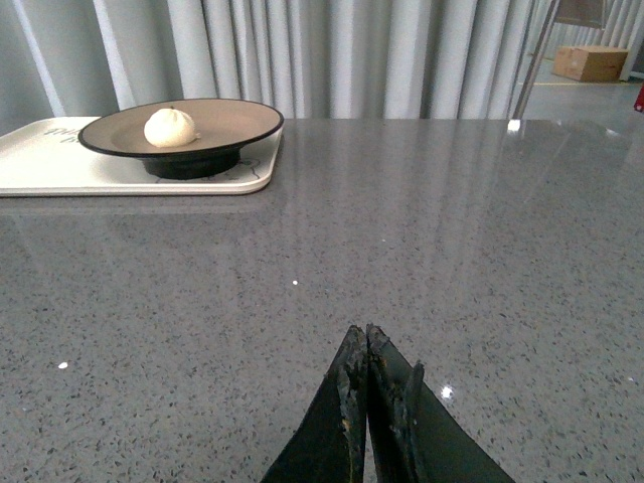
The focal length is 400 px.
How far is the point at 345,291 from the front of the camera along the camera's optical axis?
28.0cm

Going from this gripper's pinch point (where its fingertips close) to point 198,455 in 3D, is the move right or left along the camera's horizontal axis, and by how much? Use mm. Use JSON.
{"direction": "left", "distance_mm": 63}

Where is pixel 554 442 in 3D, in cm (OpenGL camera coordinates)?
(10.8, -9.1, -18.4)

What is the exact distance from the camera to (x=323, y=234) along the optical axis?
34.6 centimetres

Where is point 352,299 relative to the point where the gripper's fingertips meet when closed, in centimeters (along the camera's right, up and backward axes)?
(1.3, -1.3, -17.2)

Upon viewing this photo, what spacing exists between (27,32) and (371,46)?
1.722 feet

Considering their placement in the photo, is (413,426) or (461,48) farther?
(461,48)

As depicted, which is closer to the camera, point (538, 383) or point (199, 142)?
point (538, 383)

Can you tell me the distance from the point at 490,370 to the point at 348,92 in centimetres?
54.2

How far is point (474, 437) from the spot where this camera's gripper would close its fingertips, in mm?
127

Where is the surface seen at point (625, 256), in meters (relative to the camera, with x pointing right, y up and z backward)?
(0.244, -0.008, -0.319)

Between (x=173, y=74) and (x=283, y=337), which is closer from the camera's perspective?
(x=283, y=337)

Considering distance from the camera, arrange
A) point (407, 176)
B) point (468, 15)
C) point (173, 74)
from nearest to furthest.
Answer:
point (407, 176) → point (468, 15) → point (173, 74)

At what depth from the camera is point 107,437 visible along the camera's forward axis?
0.186 metres

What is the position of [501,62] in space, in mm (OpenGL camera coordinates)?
(282, 289, -626)

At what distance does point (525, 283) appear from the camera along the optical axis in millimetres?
289

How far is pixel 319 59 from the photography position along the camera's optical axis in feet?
2.102

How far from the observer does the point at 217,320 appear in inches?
10.00

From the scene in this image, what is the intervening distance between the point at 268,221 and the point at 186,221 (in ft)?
0.244

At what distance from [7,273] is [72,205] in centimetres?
11.4

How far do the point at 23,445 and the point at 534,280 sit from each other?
0.320 m

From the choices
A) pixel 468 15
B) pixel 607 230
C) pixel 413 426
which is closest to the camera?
pixel 413 426

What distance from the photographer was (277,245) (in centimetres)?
33.2

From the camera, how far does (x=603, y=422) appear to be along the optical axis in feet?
0.633

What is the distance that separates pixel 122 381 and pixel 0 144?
492 mm

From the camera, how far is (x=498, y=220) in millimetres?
370

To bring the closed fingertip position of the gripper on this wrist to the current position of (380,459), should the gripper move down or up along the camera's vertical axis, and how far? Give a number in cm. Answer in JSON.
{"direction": "down", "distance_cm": 2.1}
